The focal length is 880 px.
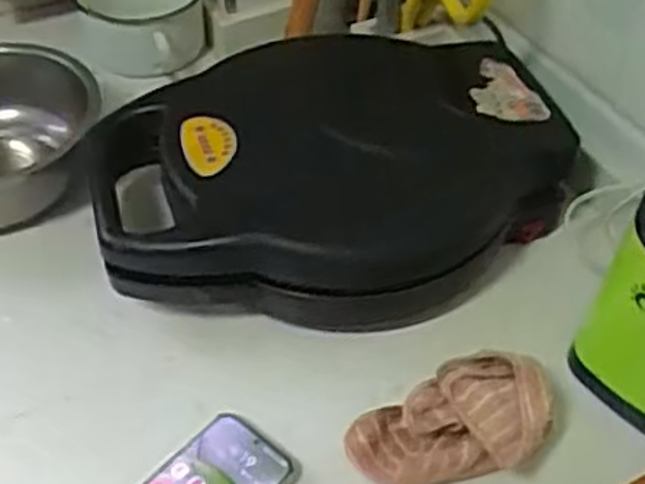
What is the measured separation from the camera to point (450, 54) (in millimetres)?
857

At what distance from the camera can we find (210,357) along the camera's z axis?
72.0 cm

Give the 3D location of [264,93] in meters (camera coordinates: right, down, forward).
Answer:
(-0.060, -0.154, 0.903)

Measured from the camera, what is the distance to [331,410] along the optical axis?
0.676 m

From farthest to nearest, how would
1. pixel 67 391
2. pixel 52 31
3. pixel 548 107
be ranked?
1. pixel 52 31
2. pixel 548 107
3. pixel 67 391

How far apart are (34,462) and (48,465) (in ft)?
0.037

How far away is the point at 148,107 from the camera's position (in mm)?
799

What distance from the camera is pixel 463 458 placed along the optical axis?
0.624 metres

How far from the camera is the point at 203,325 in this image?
74.6 centimetres

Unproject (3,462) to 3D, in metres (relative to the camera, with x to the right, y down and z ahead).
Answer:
(-0.229, 0.158, 0.651)

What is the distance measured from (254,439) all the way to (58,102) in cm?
41.9

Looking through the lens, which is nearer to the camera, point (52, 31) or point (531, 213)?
point (531, 213)

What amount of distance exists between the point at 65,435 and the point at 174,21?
45.1 centimetres

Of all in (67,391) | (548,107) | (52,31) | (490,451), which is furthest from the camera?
(52,31)

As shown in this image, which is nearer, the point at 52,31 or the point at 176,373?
the point at 176,373

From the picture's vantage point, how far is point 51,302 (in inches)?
29.58

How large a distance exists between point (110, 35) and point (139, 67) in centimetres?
5.1

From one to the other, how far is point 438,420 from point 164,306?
25.4 centimetres

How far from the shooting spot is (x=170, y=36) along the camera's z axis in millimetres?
927

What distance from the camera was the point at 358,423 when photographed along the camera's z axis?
659 mm

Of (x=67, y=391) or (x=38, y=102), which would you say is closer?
(x=67, y=391)

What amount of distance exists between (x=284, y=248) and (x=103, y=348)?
0.176m

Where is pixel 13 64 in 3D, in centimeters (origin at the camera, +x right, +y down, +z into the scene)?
(-31.3, -18.0, 88.6)
